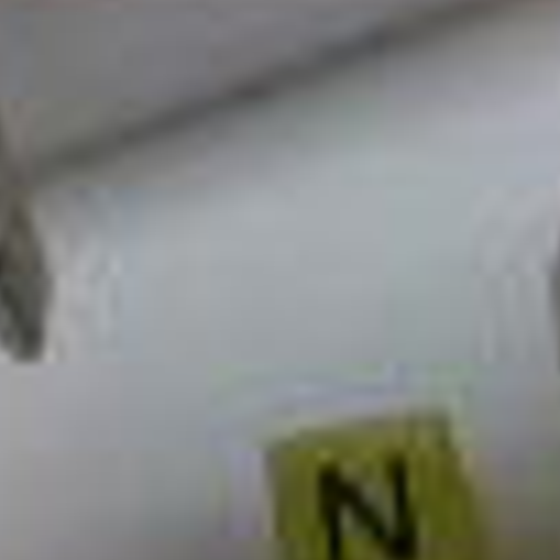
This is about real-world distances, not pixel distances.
- How far do you reckon the spot at pixel (x=554, y=192) is from the spot at pixel (x=269, y=290)? Roughly is fine. Don't use digits.
- three inches
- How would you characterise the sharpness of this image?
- Blurry and low in detail
- Can you estimate how far the yellow block at (x=378, y=521) is from the spot at pixel (x=290, y=16)? Roughly is fine. Don't use digits.
- five inches
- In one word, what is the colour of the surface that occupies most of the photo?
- White
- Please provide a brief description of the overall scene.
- A plain, pale surface fills most of the view, with a dark line running diagonally across the upper part. A yellow-green block-like object bearing a black letter "N" is partly visible at the bottom. A brownish-grey shape, possibly part of a gripper, protrudes from the left edge, and a small dark sliver appears at the right edge.
- how far is the spot at pixel (x=455, y=269) from the spot at pixel (x=247, y=5) in real life
Roughly is fine. Don't use digits.
- three inches
